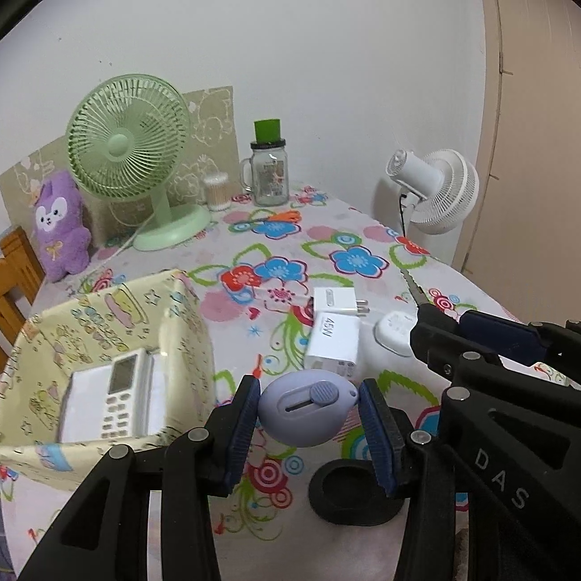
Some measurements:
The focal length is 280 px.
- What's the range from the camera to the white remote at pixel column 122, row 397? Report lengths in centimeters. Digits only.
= 19.6
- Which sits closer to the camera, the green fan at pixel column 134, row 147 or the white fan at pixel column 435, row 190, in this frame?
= green fan
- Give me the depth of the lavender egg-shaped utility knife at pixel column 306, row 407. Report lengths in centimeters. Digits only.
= 11.1
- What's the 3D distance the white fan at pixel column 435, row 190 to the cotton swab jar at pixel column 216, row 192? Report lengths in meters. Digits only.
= 0.600
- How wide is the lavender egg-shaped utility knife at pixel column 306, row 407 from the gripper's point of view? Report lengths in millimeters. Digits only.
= 37
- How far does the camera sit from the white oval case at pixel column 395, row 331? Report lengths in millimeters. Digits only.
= 262
